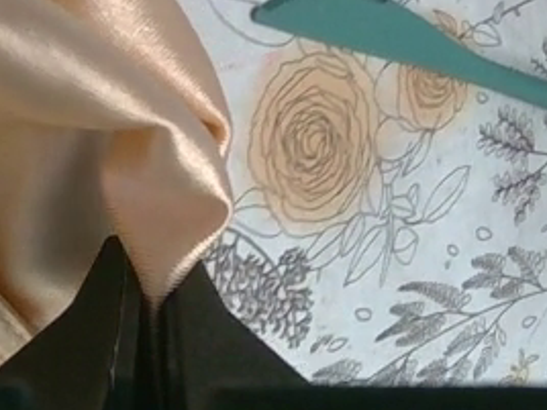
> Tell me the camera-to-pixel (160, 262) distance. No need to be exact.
0.12 meters from the camera.
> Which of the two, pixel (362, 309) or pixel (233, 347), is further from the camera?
Pixel (362, 309) is deeper.
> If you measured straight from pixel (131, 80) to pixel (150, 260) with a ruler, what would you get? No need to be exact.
About 0.03 meters.
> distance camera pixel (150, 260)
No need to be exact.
Around 0.12 meters.
